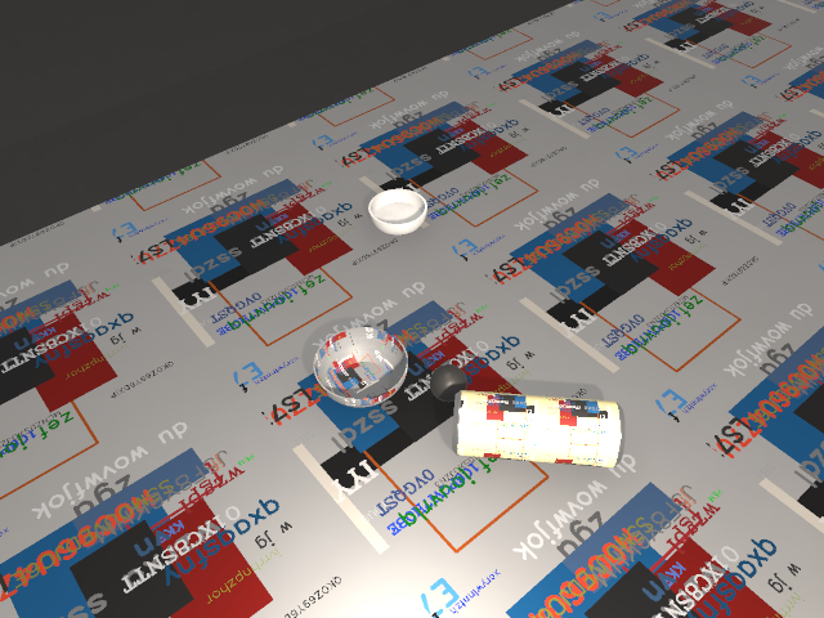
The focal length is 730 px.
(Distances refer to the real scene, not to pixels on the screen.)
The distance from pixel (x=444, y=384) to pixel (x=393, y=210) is 0.276 m.
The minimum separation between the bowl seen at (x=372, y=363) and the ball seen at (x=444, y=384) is 0.021 m.
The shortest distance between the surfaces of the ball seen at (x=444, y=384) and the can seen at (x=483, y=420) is 0.009 m.
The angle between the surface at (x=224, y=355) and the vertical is 90 degrees.
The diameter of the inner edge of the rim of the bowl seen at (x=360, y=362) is 0.081 m.
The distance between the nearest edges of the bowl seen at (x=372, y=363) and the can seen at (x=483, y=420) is 0.049 m.
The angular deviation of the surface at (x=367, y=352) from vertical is 44 degrees.
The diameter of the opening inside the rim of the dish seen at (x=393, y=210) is 0.060 m.
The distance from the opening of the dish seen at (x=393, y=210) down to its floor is 0.014 m.
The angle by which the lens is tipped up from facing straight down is 44 degrees.
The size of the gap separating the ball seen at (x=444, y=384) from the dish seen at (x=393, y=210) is 0.203 m.
